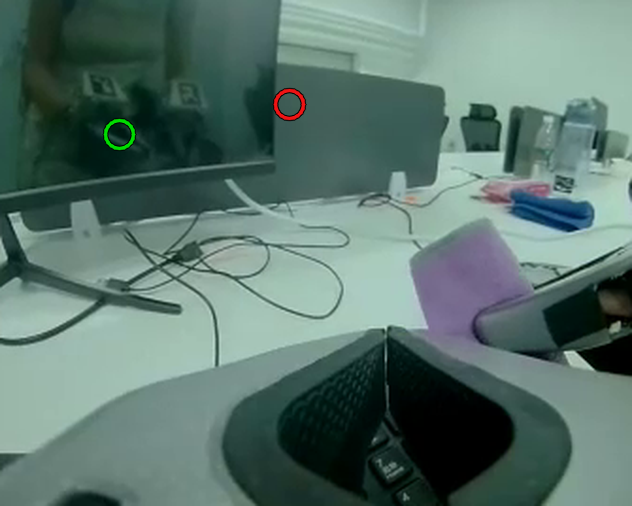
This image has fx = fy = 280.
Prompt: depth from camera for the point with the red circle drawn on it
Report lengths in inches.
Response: It's roughly 16.9 inches from the lens.

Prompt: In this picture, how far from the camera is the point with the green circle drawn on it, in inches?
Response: It's 9.1 inches away.

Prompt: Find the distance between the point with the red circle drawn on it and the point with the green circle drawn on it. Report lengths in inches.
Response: I get 10.9 inches.

